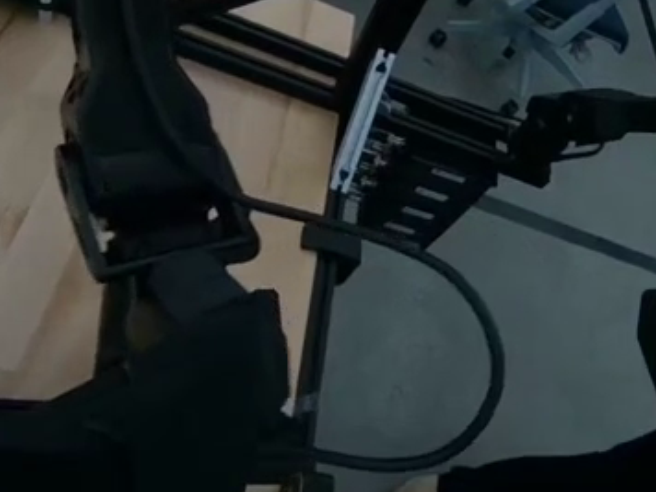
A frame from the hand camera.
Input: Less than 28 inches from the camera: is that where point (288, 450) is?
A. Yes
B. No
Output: A
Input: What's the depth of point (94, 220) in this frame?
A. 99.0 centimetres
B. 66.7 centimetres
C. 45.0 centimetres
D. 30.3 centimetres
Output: D
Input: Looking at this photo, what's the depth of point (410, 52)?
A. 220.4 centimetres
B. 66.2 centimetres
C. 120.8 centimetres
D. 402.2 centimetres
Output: A
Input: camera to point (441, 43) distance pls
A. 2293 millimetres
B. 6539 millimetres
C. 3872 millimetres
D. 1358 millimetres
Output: A
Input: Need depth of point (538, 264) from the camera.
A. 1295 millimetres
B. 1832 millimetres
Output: B
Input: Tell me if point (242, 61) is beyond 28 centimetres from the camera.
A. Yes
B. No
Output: A
